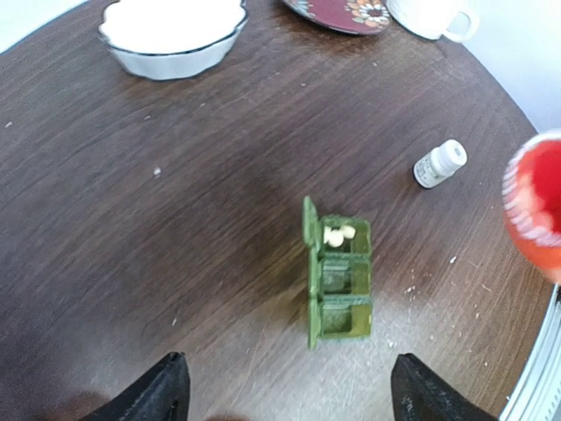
The real-world distance between the surface at column 167, row 148 and the surface at column 450, row 370 is approximately 31.4 centimeters.
Measured from the camera, the surface at column 329, row 276 is 21.7 centimeters away.
The distance separating the surface at column 78, row 333 and the surface at column 482, row 285 is roughly 36.1 centimeters.
From where the picture was taken, the surface at column 167, row 148 is about 21.9 centimeters away.
Measured from the camera, the closer of the surface at column 78, row 333 and the surface at column 473, row 356 is the surface at column 78, row 333.
